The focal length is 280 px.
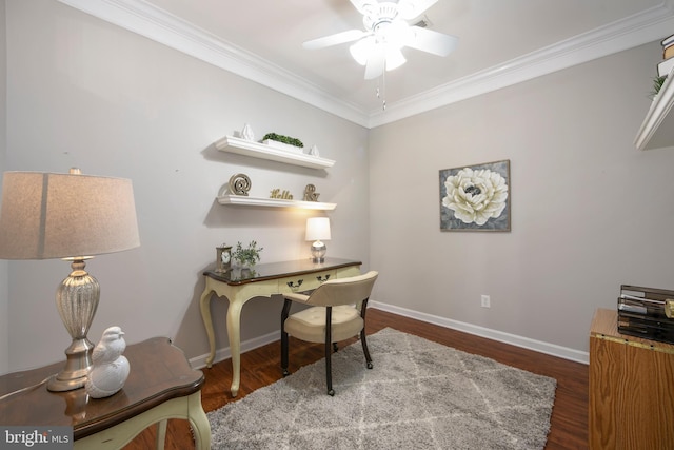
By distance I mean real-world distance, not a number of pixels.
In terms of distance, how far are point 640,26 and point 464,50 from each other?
118 centimetres

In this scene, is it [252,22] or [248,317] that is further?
[248,317]

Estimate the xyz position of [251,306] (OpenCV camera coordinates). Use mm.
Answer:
(-805, 760, 2590)

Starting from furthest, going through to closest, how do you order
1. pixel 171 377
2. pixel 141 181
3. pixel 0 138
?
pixel 141 181 → pixel 0 138 → pixel 171 377

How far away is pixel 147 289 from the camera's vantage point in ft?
6.55

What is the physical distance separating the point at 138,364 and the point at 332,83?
9.60ft

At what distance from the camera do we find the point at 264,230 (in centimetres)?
267

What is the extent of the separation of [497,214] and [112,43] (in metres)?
3.40

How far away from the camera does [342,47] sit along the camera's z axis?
2379 mm

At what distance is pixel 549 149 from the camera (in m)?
2.45

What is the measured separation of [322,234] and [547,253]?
2.06 m

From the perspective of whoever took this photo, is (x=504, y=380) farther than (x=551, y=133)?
No

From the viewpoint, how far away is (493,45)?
2363 millimetres

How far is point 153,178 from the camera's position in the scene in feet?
6.61

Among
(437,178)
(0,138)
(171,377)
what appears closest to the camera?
(171,377)

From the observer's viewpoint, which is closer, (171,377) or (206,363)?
(171,377)

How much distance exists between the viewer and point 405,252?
343 centimetres

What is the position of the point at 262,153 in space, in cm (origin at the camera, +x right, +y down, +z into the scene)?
(-66, -64, 245)

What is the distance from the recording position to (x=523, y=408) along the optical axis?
1707 millimetres

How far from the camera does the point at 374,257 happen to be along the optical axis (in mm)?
3777

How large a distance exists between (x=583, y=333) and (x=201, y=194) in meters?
3.36

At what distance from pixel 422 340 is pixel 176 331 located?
2.17 metres

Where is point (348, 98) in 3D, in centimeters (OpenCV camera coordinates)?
(13, -153, 334)
